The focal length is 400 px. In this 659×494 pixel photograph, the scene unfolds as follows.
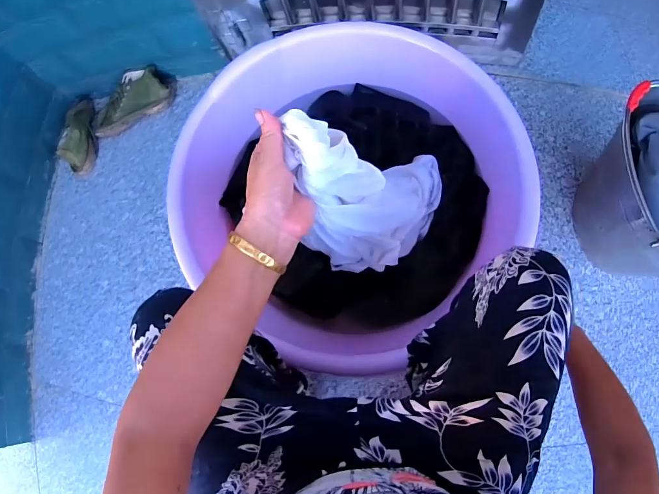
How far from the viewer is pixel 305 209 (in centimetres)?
35.2

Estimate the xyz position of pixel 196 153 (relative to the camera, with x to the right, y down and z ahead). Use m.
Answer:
(-0.212, -0.153, 0.600)

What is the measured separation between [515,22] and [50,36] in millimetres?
955

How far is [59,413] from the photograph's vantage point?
2.336 ft

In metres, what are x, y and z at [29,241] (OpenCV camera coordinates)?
(-0.715, -0.021, 0.750)

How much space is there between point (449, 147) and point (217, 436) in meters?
0.59

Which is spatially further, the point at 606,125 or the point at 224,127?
the point at 606,125

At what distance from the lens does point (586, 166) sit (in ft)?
2.28

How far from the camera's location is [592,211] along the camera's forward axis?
634mm

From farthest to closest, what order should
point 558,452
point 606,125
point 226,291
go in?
point 606,125, point 558,452, point 226,291

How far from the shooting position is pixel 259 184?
0.33m

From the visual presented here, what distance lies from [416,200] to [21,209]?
0.86 meters

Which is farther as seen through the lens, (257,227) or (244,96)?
(244,96)

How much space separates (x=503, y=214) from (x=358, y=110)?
0.33 metres

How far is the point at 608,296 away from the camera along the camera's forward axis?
2.132 ft

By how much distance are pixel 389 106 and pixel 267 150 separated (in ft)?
1.50

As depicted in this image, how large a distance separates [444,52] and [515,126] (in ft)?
0.56

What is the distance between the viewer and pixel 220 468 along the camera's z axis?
1.101 feet

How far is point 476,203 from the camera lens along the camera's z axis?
2.136 ft

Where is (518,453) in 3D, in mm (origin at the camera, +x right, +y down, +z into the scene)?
(185, 193, 309)

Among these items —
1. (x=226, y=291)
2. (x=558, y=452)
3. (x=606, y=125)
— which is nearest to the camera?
(x=226, y=291)

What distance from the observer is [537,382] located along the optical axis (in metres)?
0.30
